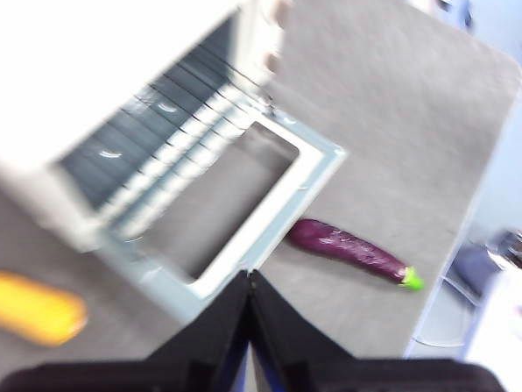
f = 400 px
Suppose a caption reads 'the cream Toshiba oven near (133, 131) appears on the right side of the yellow corn cob near (42, 313)'. Is the caption in error?
no
If every pixel's x is replaced by the image width minus x, which side of the yellow corn cob near (42, 313) does the cream Toshiba oven near (133, 131) land on, right or left?
left
In pixel coordinates where y counts downward from the top row, which of the cream Toshiba oven near (133, 131) or the yellow corn cob near (42, 313) has the larger y value?
the yellow corn cob
Turn the image a quarter turn anticlockwise: which of the yellow corn cob near (42, 313) or the cream Toshiba oven near (133, 131) is then nearer the right-hand edge?
the yellow corn cob
